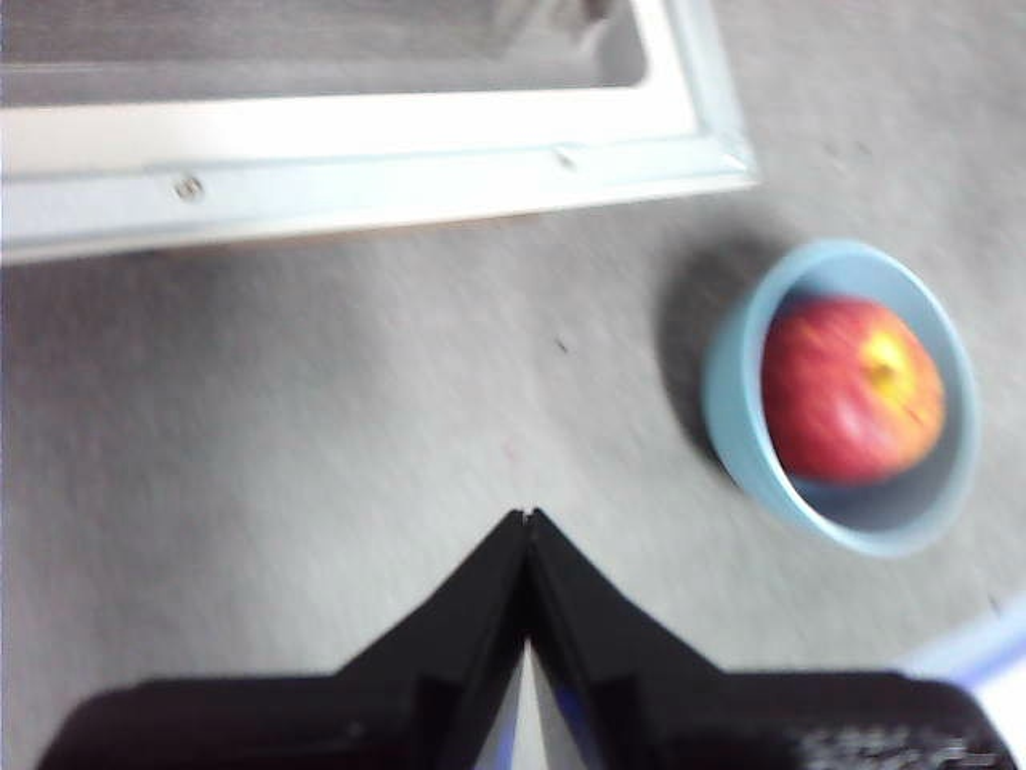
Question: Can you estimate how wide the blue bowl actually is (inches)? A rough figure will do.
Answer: 5 in

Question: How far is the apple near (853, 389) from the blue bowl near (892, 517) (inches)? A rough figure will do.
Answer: 2 in

